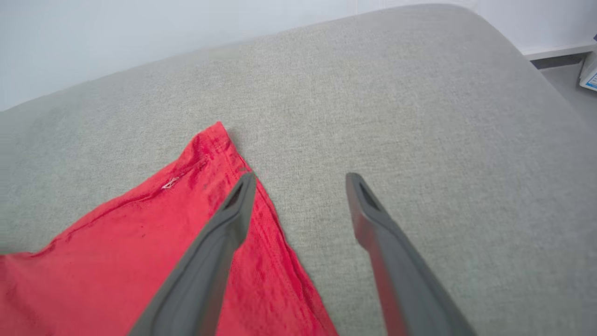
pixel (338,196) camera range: 19.6 centimeters
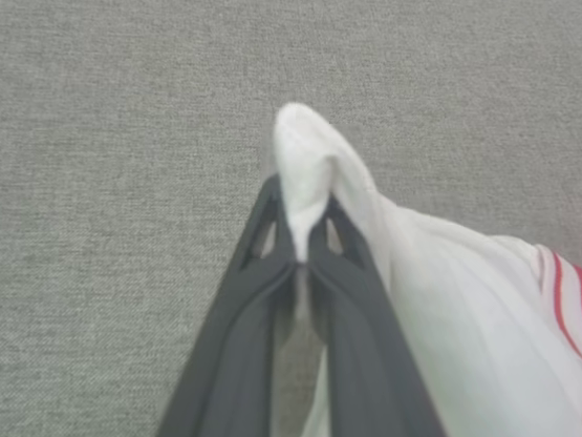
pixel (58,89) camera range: 21.4 centimeters
